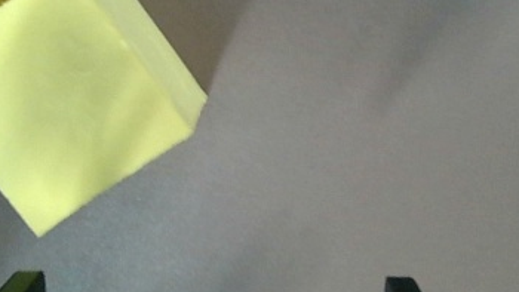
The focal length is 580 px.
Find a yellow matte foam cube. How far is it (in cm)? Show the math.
Location: (64, 91)
Opposite edges: (0, 6), (124, 176)
Apparent span = √((124 - 0)² + (176 - 6)²) = 210 px
Physical span ≈ 6.1 cm
Distance = focal length × physical span / apparent span = 580 × 6.1 / 210 = 16.8 cm
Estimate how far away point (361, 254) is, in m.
0.24
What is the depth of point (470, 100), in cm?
23.4
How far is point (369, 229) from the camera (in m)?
0.24
